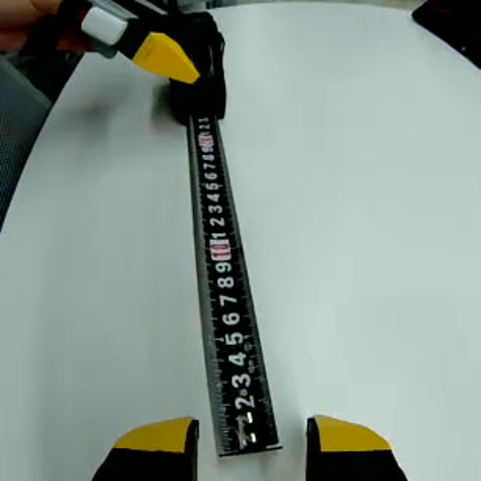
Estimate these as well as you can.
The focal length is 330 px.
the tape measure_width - 0.025m
